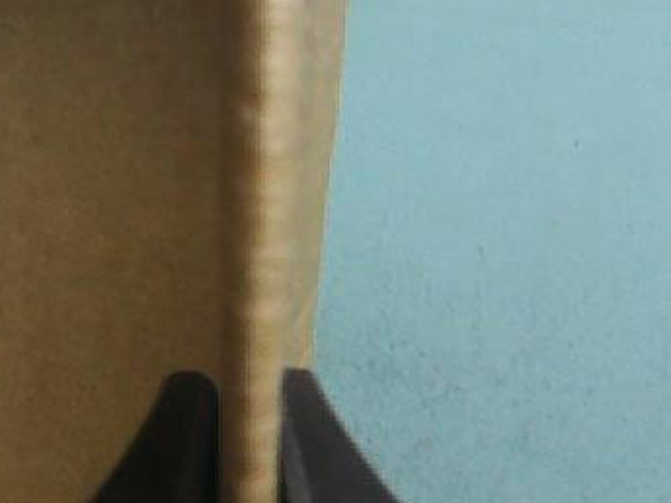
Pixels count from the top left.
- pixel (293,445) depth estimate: 0.099 m
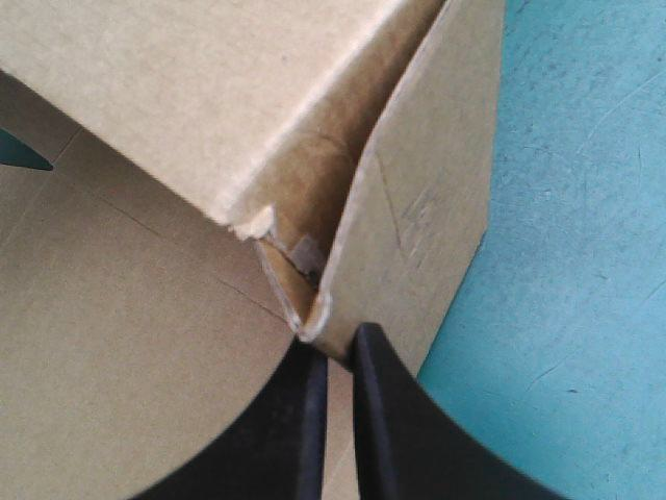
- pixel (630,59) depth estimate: 0.277 m
